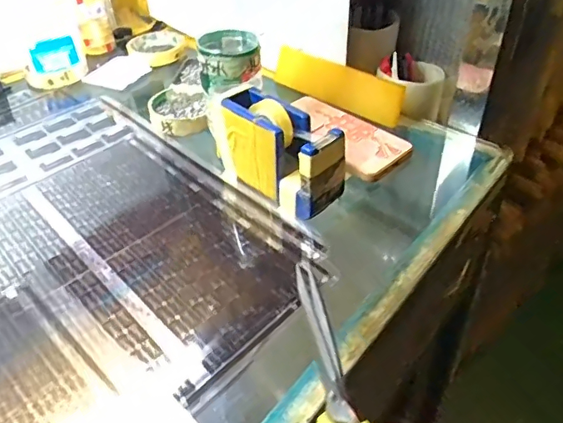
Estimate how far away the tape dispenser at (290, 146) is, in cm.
45.5
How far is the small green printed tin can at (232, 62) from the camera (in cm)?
51.4
